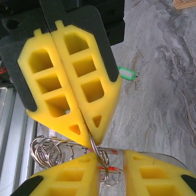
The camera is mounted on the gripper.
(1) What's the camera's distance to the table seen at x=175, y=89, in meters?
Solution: 0.297
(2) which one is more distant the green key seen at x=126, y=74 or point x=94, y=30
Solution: green key seen at x=126, y=74
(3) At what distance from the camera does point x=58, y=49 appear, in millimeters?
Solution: 80
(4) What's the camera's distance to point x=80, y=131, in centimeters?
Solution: 8.6
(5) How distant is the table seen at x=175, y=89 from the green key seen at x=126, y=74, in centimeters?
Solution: 10.0
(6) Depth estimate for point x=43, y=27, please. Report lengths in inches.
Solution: 3.2
